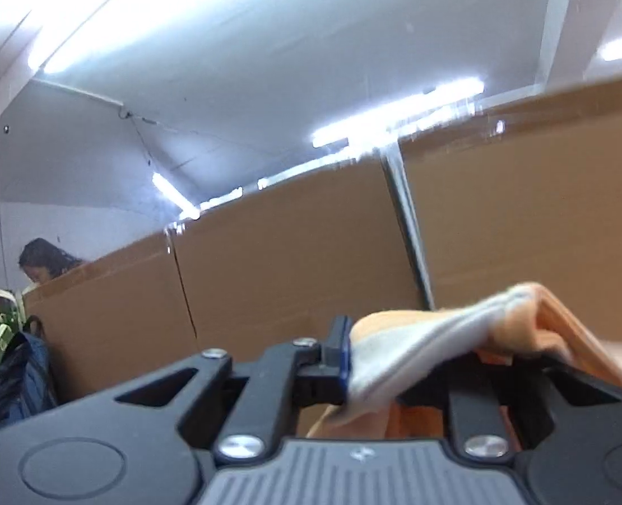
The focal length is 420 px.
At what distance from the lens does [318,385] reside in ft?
0.32

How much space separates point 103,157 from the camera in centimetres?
170.5

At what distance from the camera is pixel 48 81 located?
3.750ft

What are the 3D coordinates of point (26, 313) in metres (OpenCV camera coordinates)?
(-0.633, 0.143, 0.760)

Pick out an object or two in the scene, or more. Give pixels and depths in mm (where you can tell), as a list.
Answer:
- garment [442, 344]: 88 mm
- cardboard wall [604, 220]: 340 mm
- dark bag [17, 382]
- person [42, 262]

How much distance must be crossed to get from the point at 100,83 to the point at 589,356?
1.58m

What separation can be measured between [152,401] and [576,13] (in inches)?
60.04

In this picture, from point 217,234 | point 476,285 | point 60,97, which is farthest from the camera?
point 60,97

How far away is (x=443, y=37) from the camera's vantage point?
139.6 cm

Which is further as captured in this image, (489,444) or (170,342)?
(170,342)

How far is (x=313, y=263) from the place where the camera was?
489 millimetres

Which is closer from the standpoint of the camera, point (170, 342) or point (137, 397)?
point (137, 397)

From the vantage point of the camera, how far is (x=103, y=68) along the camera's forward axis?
1204mm

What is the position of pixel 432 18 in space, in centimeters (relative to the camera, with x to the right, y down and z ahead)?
(41.5, -83.8, 128.1)

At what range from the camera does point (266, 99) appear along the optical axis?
1664mm

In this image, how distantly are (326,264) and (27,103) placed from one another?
4.488ft

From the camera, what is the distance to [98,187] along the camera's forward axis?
1966 mm

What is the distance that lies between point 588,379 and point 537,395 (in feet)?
0.05
